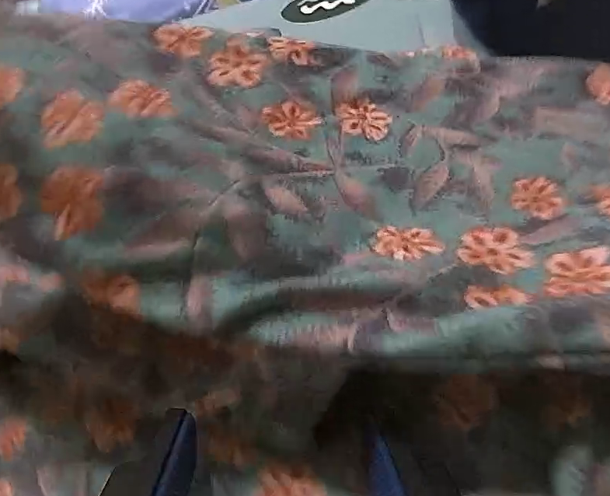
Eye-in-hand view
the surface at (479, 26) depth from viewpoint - 9.0 inches
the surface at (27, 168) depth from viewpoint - 4.5 inches
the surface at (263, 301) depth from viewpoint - 4.1 inches
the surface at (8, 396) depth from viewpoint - 6.3 inches
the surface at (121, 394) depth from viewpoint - 5.5 inches
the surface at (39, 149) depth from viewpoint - 4.5 inches
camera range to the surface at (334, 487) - 4.3 inches
